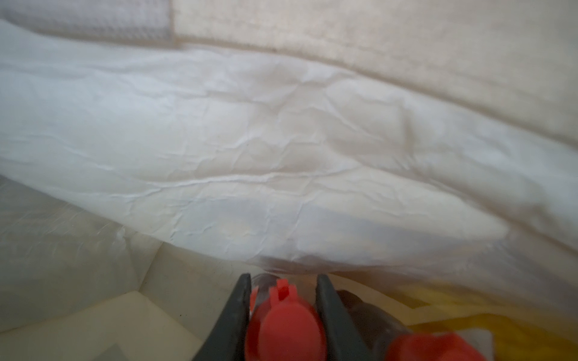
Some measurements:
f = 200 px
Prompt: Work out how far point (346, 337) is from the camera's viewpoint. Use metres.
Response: 0.060 metres.

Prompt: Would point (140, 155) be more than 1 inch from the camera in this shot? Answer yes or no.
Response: Yes.

